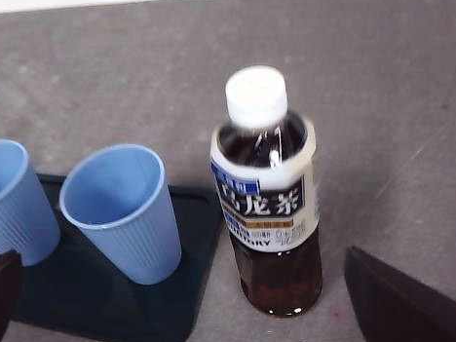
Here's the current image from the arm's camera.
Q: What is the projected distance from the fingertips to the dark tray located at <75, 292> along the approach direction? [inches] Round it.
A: 9 in.
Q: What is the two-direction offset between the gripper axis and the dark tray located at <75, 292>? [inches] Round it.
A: Left 4 in, down 7 in.
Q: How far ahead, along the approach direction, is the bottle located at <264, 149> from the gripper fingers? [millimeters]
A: 118 mm.
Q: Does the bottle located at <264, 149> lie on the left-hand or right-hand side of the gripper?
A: Right.
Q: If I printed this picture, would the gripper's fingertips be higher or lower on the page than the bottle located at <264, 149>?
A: Lower.
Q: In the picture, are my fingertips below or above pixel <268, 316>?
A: Above.
